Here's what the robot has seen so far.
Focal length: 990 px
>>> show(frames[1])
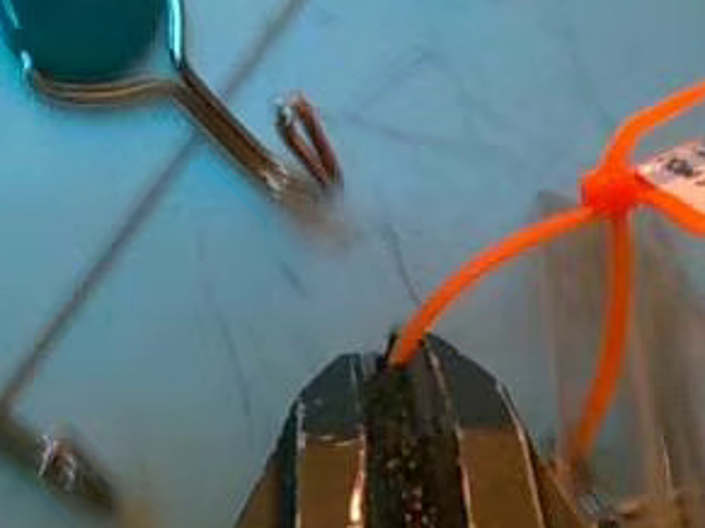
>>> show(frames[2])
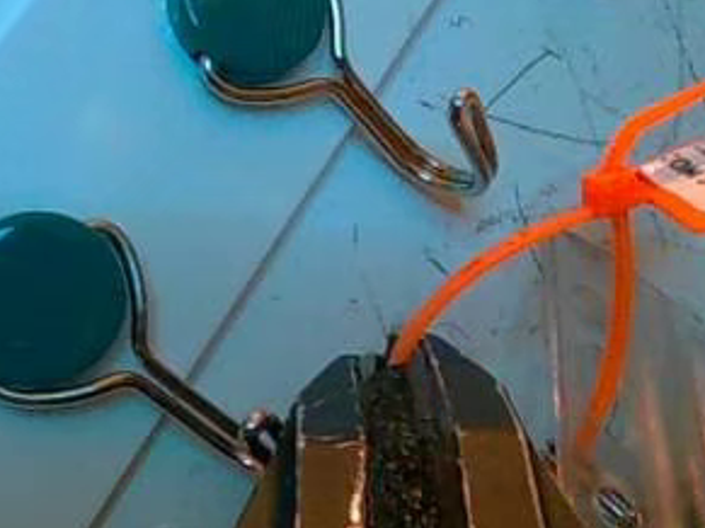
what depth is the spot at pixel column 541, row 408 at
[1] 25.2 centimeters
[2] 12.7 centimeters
2
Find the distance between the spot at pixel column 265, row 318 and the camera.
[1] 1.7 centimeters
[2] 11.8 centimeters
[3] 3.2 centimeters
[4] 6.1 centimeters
2
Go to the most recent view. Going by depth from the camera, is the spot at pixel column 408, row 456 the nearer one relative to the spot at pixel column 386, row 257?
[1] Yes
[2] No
1
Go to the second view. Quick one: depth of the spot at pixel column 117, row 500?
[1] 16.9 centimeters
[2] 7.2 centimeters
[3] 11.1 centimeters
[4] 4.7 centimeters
3
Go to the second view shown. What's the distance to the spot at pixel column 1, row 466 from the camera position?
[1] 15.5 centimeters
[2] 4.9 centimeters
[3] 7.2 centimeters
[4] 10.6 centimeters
4
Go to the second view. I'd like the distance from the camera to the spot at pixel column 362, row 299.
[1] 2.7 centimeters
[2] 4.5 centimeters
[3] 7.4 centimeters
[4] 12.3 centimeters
4
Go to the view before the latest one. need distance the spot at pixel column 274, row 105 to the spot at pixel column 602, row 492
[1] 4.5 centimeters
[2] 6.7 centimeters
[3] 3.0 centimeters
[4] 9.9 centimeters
2
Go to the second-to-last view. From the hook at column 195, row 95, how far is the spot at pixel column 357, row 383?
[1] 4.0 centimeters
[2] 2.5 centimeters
1
